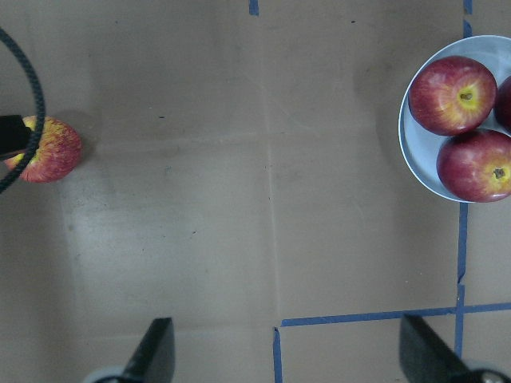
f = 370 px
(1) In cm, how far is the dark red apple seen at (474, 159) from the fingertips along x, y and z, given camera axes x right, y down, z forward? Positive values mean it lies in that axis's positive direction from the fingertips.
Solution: (20.5, -9.1, 20.8)
